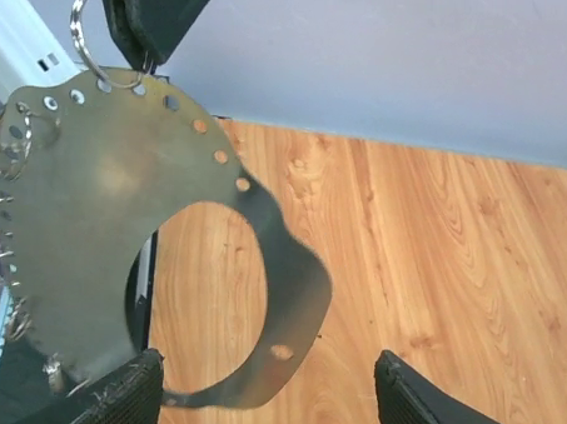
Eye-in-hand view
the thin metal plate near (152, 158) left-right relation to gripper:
left
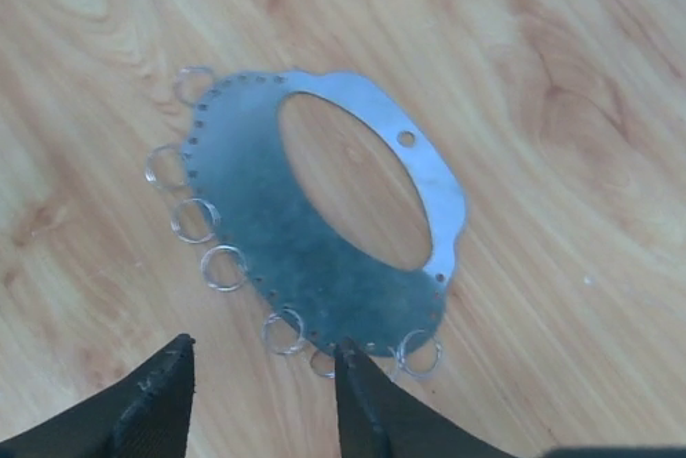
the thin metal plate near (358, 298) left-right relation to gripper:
right
